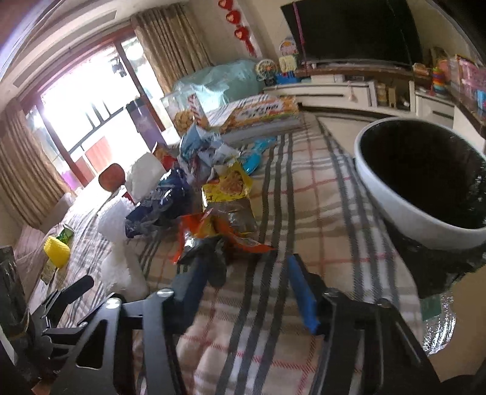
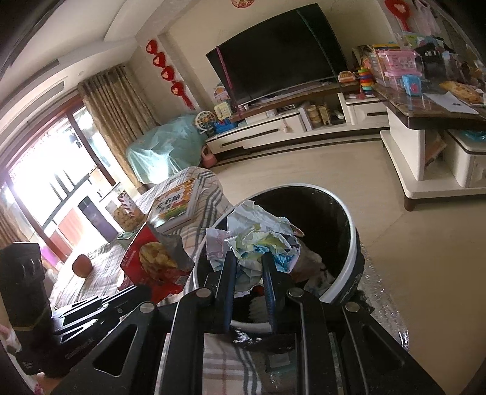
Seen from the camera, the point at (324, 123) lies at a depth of 136.6 cm.
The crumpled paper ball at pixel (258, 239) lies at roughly 12.5 cm from the camera.
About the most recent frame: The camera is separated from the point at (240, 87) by 152.9 cm.
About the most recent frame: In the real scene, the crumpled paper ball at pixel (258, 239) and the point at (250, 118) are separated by 174.7 cm, point to point.
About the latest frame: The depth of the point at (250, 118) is 163.7 cm.
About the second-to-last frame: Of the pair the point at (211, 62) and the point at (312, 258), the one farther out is the point at (211, 62).
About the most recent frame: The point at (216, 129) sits 194.8 cm from the camera.
